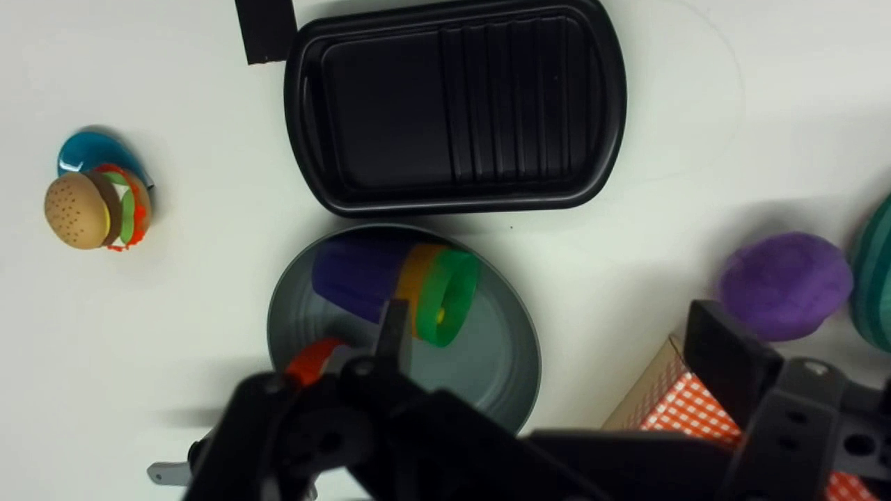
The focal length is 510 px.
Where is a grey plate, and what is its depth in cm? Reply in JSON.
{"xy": [487, 366], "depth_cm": 46.6}
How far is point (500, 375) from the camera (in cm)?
46.1
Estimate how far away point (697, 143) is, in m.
0.377
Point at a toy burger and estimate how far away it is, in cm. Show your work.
Location: (97, 204)
Endpoints: (89, 171), (106, 247)
Size in pixels = sqrt((106 - 89)**2 + (247 - 171)**2) = 78 px
Real size ~ 6.7 cm
Depth = focal length * real size / size in pixels = 510 * 6.7 / 78 = 43.8 cm
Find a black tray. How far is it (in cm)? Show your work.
Location: (456, 98)
Endpoints: (285, 114), (625, 100)
Size in pixels = sqrt((625 - 285)**2 + (114 - 100)**2) = 340 px
Real size ~ 25.6 cm
Depth = focal length * real size / size in pixels = 510 * 25.6 / 340 = 38.4 cm
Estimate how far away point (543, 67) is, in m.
0.381
